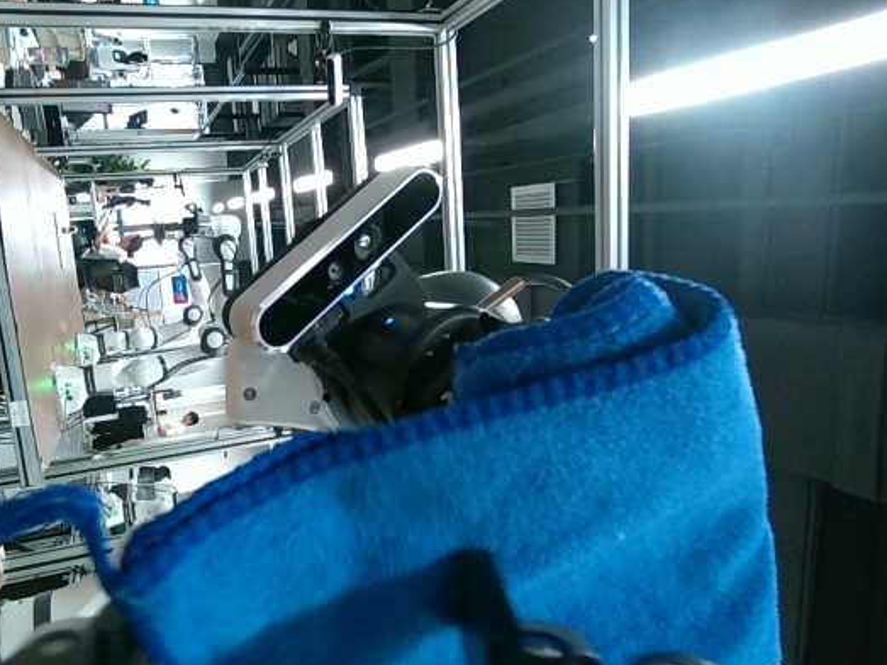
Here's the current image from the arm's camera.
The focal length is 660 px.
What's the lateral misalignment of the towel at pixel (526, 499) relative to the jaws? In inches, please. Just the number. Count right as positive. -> 2.0
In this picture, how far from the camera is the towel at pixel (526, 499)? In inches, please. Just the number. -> 6.1
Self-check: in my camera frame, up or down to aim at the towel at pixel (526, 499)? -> up
